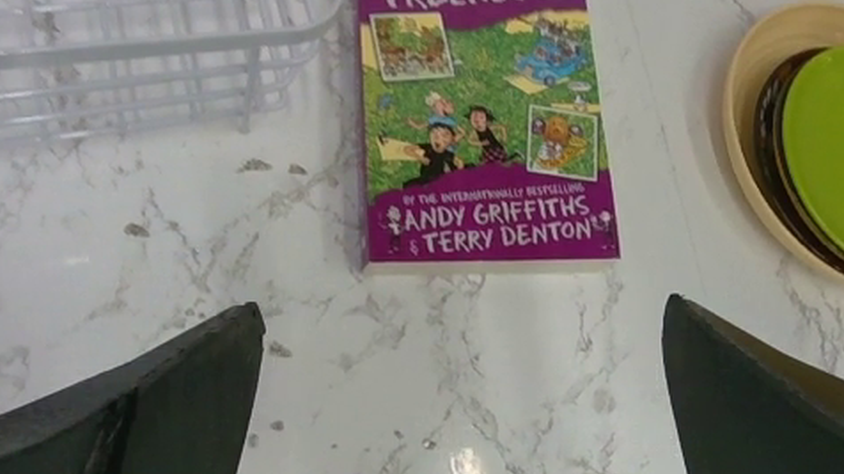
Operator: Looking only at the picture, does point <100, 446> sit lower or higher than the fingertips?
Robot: lower
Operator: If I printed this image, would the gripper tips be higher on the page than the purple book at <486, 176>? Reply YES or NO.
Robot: NO
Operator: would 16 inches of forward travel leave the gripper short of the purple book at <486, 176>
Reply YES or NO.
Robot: NO
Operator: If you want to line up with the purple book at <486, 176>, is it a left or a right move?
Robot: right
